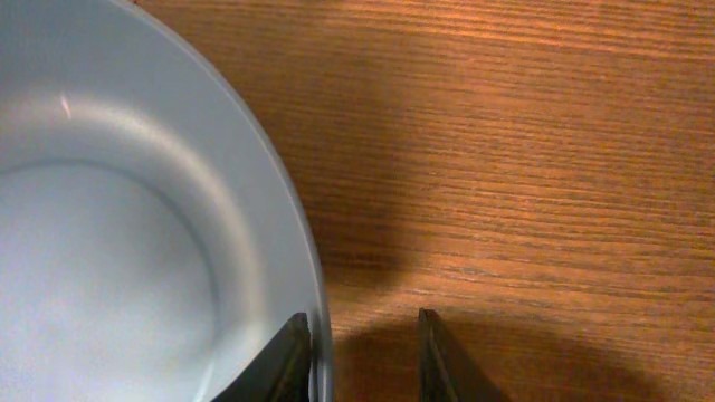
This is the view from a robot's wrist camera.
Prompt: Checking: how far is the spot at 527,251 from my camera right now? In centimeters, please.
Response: ~13.1 centimeters

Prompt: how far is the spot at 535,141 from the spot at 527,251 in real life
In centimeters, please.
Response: ~4.1 centimeters

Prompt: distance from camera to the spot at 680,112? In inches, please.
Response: ~5.4 inches

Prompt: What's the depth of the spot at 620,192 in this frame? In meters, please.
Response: ~0.133 meters

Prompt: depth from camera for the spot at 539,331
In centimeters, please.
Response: ~12.8 centimeters

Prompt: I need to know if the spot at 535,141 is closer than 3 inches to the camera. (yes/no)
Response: no

